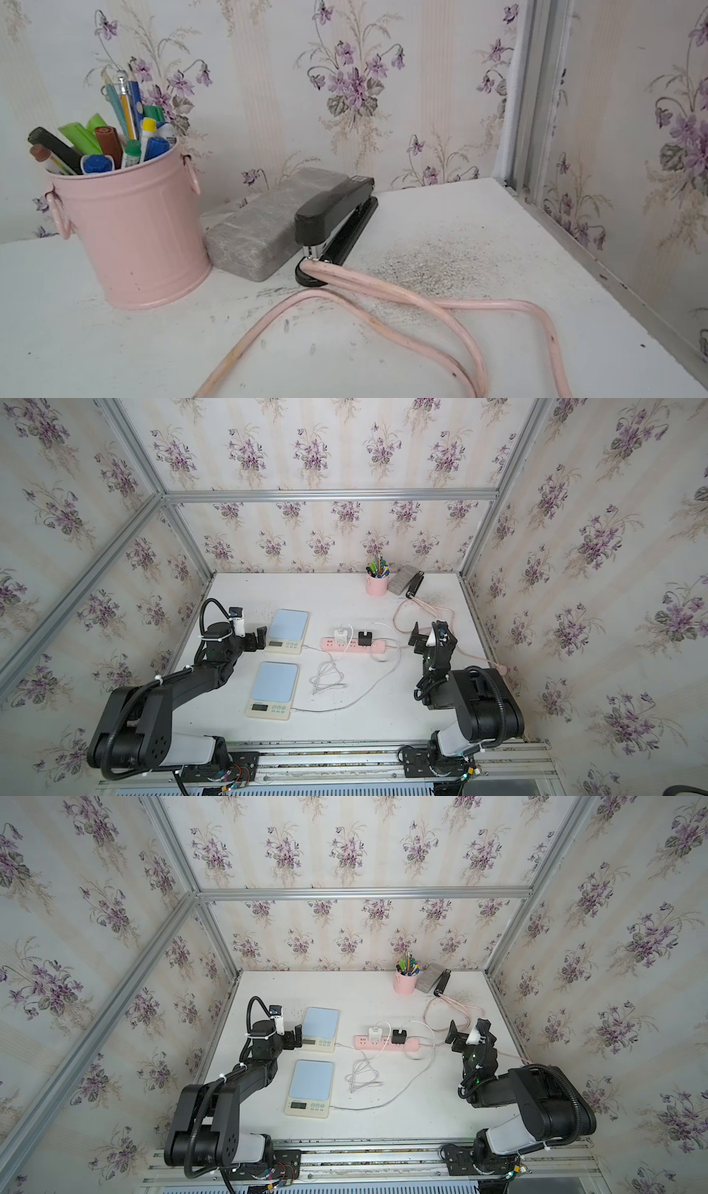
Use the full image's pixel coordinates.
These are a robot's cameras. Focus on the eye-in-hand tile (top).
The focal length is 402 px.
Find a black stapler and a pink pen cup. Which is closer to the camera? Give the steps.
Black stapler: at (335, 212), depth ≈ 35.5 cm
Pink pen cup: at (133, 238), depth ≈ 31.0 cm
Depths: 31.0 < 35.5
Closer: pink pen cup
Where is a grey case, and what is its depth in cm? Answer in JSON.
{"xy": [256, 234], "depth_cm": 36.0}
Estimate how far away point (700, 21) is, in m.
0.309
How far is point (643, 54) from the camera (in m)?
0.363
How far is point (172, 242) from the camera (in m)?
0.329
